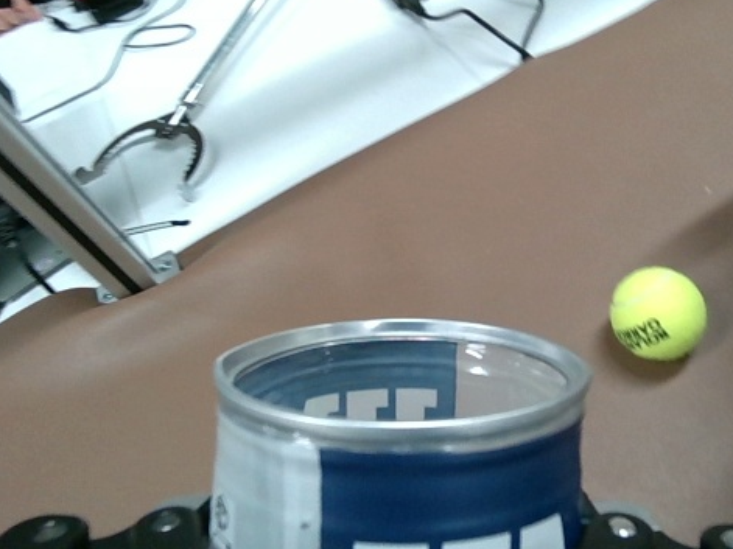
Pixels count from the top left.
Depth check: which is nearer the camera, the can near x=399, y=465 or the tennis ball near x=657, y=310?
Answer:
The can.
Let me know whether the tennis ball near x=657, y=310 exceeds 5in in width. Write 1 for yes and 0 for no.
Answer:
0
How far is the tennis ball near x=657, y=310 away from the can near x=399, y=465? Use inches.
Answer:
14.8in.
